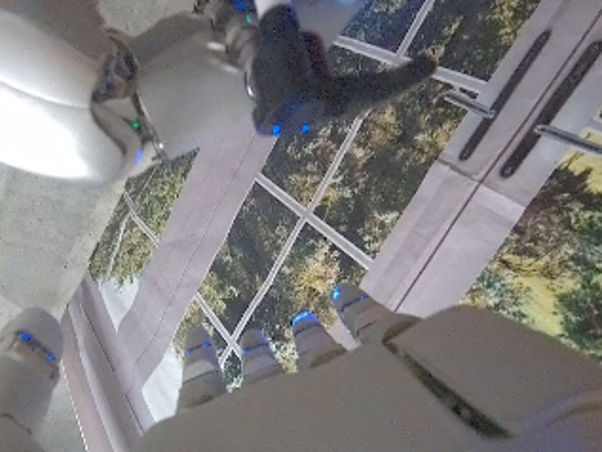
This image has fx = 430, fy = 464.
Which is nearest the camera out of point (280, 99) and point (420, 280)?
Point (280, 99)
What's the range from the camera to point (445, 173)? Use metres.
Roughly 0.481 m
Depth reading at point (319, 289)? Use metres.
Roughly 0.537 m
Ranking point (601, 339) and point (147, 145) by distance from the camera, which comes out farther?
Point (601, 339)
